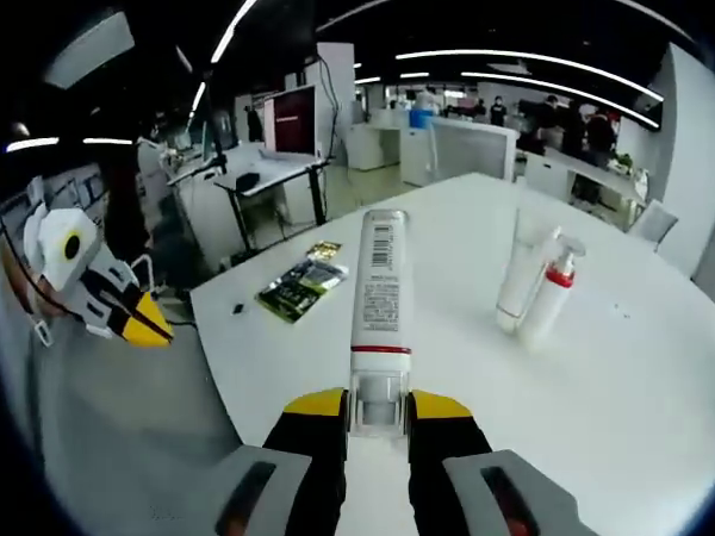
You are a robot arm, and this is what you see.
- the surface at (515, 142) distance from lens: 849 mm
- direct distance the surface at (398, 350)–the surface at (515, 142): 1161 mm
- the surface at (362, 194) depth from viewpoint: 2809 mm
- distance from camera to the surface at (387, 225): 141 mm
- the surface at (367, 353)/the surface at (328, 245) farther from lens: The surface at (328, 245)
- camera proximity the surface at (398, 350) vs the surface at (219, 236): The surface at (398, 350)
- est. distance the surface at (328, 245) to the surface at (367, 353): 452 mm
